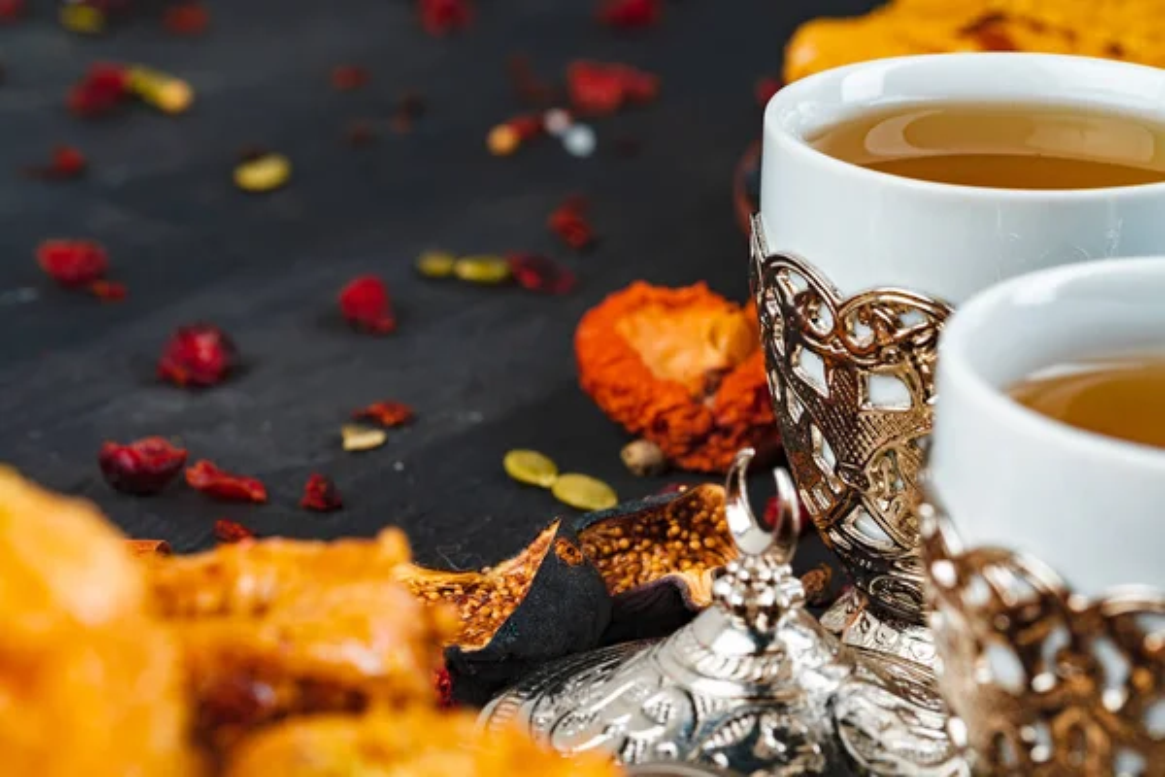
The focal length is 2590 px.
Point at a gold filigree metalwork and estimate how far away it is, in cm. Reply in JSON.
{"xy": [853, 430], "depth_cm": 31.4}
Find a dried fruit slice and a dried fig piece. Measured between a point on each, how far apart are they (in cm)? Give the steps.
Dried fruit slice: at (678, 371), depth ≈ 39.0 cm
Dried fig piece: at (517, 610), depth ≈ 31.7 cm
Gap in the image plane ≈ 3.7 cm
Depth gap = 39.0 - 31.7 = 7.3 cm
Straight-line distance = √(gap in the image plane² + depth gap²) = √(3.7² + 7.3²) = 8.2 cm
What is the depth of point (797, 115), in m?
0.331
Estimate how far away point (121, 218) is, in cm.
50.5
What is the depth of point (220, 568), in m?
0.261
